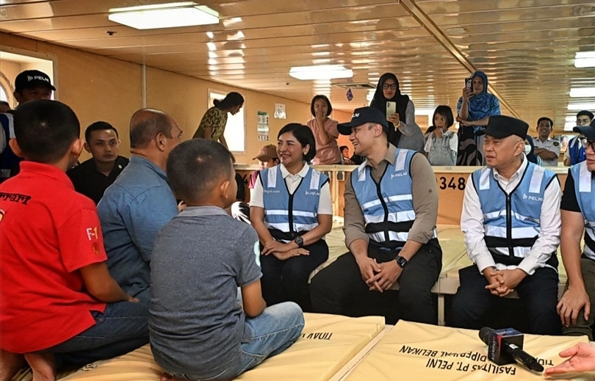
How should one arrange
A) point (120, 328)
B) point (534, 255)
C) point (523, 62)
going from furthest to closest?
1. point (523, 62)
2. point (534, 255)
3. point (120, 328)

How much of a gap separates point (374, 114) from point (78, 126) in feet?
5.06

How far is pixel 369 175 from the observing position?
2826 mm

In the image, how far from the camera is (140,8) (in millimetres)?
4191

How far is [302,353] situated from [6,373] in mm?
1003

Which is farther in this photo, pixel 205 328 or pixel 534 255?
pixel 534 255

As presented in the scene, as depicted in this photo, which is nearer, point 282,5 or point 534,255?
point 534,255

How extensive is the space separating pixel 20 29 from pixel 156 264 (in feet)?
13.8

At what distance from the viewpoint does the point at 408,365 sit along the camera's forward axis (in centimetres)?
173

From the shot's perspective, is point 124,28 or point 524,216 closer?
point 524,216

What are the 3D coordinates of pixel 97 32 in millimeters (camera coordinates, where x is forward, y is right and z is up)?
(4992, -1907, 1504)

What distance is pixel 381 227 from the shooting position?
108 inches

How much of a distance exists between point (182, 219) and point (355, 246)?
1.35 metres

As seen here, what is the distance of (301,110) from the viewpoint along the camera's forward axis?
11555 mm

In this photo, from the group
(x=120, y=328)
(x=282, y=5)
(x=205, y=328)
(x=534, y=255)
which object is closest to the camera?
(x=205, y=328)

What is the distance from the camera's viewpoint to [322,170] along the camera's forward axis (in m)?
5.34

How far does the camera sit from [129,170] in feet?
6.45

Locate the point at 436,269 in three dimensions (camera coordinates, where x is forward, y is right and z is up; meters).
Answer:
(2.63, 0.70, -0.39)

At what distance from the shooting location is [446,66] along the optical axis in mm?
6707

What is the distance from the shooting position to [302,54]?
614 centimetres

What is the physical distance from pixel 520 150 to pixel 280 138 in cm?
136

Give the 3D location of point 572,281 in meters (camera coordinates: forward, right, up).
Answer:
(2.21, 1.16, -0.38)

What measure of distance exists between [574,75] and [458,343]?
21.6 feet
